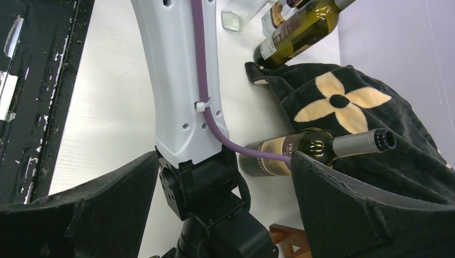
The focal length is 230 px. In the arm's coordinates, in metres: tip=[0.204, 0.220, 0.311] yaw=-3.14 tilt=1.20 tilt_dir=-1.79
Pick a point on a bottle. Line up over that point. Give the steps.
Bottle: pixel (312, 23)
Going straight down, the gripper lands at: (184, 166)
Error right in the picture ≈ 0.252 m
Error up in the picture ≈ 0.283 m
Picture right, in the arm's axes = (cos(yaw), sin(yaw)) = (cos(-3.14), sin(-3.14)) = (-1.000, -0.002)
Picture up, in the arm's axes = (-sin(yaw), cos(yaw)) = (0.002, -1.000)
Move = error right · picture right + error up · picture up = 0.252 · (-1.000, -0.002) + 0.283 · (0.002, -1.000) = (-0.251, -0.284) m
Target = tip + move = (0.204, 0.220) + (-0.251, -0.284) = (-0.047, -0.064) m
Distance to move = √((-0.251)² + (-0.284)²) = 0.379 m
Lined up before the move (within 0.02 m)? 0.379 ≥ 0.02, so no
